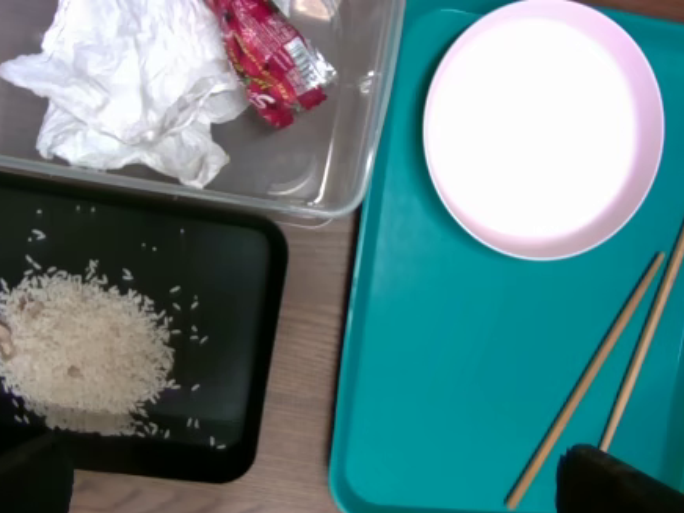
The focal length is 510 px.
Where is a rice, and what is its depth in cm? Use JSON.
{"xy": [87, 366], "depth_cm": 36.9}
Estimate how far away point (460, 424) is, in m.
0.408
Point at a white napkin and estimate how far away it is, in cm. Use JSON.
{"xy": [132, 72], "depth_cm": 33.0}
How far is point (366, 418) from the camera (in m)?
0.399
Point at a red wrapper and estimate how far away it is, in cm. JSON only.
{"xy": [286, 71], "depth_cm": 34.0}
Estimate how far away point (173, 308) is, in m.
0.373
